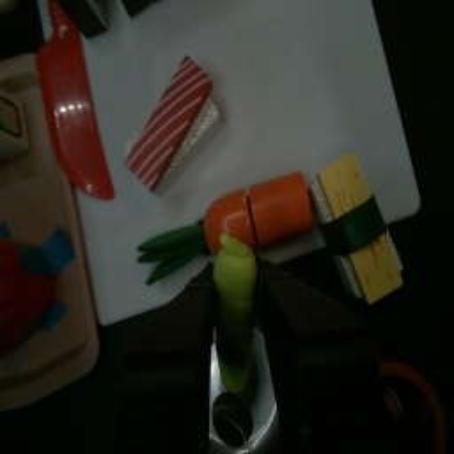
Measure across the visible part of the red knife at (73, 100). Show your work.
Physical span ≈ 4.2 cm
Opposite edges: (44, 107), (91, 97)
Span in pixels = √((91 − 44)² + (107 − 97)²) = 48 px
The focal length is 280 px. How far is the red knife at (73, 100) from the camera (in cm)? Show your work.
Depth = focal length × physical span ÷ span in pixels = 280 × 4.2 ÷ 48 = 24.5 cm
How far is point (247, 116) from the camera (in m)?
0.236
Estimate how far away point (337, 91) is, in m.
0.230
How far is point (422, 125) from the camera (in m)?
0.226
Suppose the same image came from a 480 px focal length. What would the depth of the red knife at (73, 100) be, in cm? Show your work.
Depth = focal length × physical span ÷ span in pixels = 480 × 4.2 ÷ 48 = 42.0 cm
